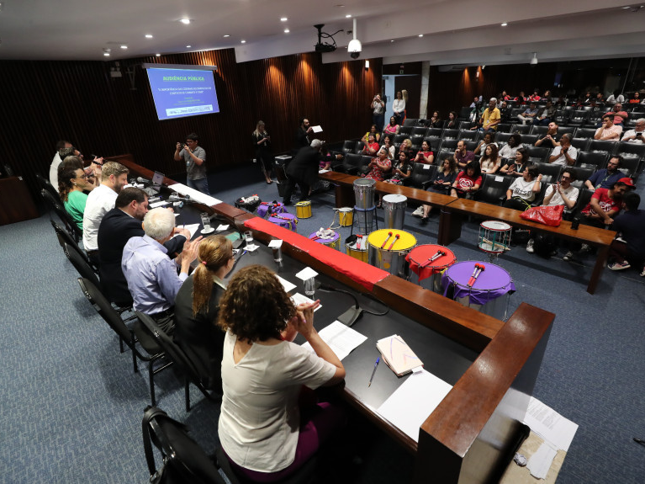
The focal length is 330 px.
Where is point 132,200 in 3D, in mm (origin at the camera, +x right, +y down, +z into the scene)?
(-1572, -342, 2807)

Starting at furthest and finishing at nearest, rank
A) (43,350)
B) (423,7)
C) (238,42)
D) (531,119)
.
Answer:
(531,119) → (238,42) → (423,7) → (43,350)

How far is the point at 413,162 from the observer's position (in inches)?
245

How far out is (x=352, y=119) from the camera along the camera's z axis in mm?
12677

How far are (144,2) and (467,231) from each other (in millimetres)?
4771

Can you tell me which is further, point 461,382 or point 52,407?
point 52,407

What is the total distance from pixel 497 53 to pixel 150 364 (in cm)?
1344

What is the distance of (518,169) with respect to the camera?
17.4ft

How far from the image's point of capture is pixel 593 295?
3.43 meters

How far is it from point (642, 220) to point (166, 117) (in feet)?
31.5

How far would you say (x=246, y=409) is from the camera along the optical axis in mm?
1334

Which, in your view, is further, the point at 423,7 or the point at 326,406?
the point at 423,7

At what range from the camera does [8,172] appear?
21.3 ft

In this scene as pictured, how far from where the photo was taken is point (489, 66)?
60.3ft

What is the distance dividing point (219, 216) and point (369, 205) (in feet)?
7.42

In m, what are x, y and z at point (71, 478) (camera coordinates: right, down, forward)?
(-1.53, 1.44, 2.08)

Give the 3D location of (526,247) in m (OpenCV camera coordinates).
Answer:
(2.91, 0.09, 4.55)

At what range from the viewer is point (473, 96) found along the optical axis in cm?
1813

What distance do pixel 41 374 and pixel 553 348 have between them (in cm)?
437

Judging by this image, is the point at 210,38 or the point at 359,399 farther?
the point at 210,38

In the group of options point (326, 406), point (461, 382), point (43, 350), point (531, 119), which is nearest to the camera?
point (461, 382)

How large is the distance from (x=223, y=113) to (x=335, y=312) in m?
9.11

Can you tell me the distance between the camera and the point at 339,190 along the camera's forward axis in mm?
6000
